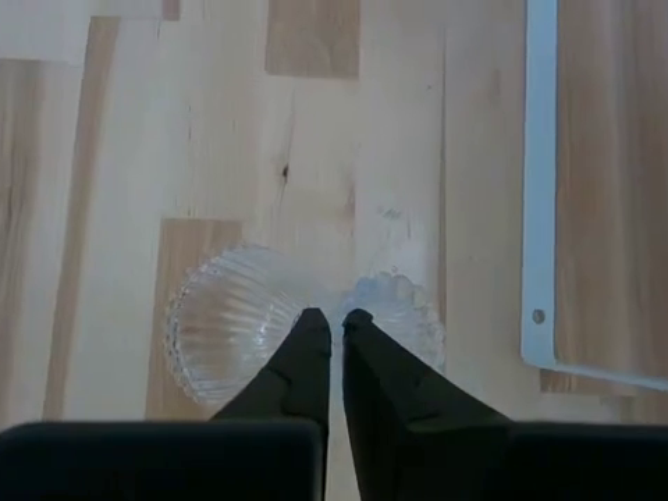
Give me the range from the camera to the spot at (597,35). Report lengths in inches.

9.5

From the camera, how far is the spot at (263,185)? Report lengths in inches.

8.3

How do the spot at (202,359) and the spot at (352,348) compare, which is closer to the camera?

spot at (352,348)

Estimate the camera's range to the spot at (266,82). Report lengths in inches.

8.5

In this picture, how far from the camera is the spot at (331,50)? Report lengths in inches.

8.8

